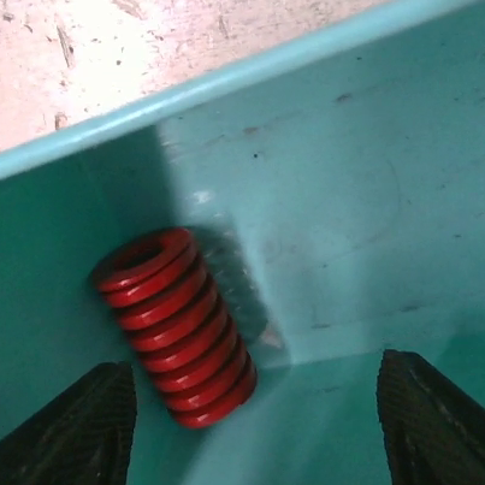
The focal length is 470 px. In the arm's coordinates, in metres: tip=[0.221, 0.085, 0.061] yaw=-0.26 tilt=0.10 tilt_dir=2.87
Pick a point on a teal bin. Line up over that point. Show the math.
Teal bin: pixel (406, 179)
Spot straight below the gripper: (266, 256)
Offset right in the picture ≈ 0.036 m
Offset up in the picture ≈ 0.026 m
Picture right, in the arm's axes = (cos(yaw), sin(yaw)) = (cos(-0.26), sin(-0.26)) = (0.966, -0.257)
Picture up, in the arm's axes = (-sin(yaw), cos(yaw)) = (0.257, 0.966)
Move = offset right × picture right + offset up × picture up = 0.036 × (0.966, -0.257) + 0.026 × (0.257, 0.966) = (0.041, 0.016) m
Goal = tip + move = (0.221, 0.085) + (0.041, 0.016) = (0.262, 0.101) m
Length of the move = √(0.041² + 0.016²) = 0.044 m
Lined up before moving (within 0.02 m)? 0.044 ≥ 0.02, so no
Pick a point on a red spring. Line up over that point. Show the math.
Red spring: pixel (157, 282)
Spot straight below the gripper: (266, 256)
Offset right in the picture ≈ -0.027 m
Offset up in the picture ≈ 0.001 m
Picture right, in the arm's axes = (cos(yaw), sin(yaw)) = (cos(-0.26), sin(-0.26)) = (0.966, -0.257)
Picture up, in the arm's axes = (-sin(yaw), cos(yaw)) = (0.257, 0.966)
Move = offset right × picture right + offset up × picture up = -0.027 × (0.966, -0.257) + 0.001 × (0.257, 0.966) = (-0.026, 0.008) m
Goal = tip + move = (0.221, 0.085) + (-0.026, 0.008) = (0.195, 0.093) m
Length of the move = √((-0.026)² + 0.008²) = 0.027 m
Lined up before moving (within 0.02 m)? 0.027 ≥ 0.02, so no
